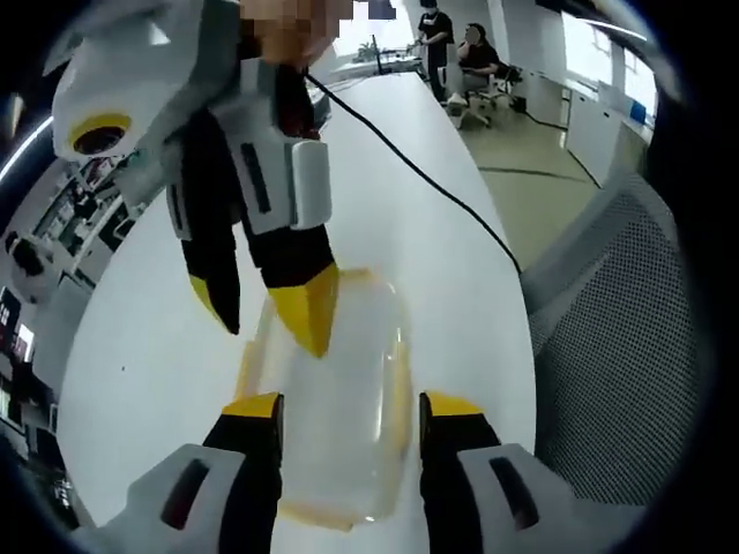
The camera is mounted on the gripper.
<question>Range to the round white tabletop seen at column 450, row 266?</question>
<answer>25.9 centimetres</answer>
<question>Distance between the spot at column 325, row 215 and the round white tabletop seen at column 450, row 266 please</question>
<answer>20.6 centimetres</answer>
<question>Is the camera closer to the spot at column 325, row 215 than to the spot at column 457, row 222? Answer yes or no.</question>
<answer>Yes</answer>
<question>Find the depth of the spot at column 381, row 313.</question>
<answer>24.4 centimetres</answer>
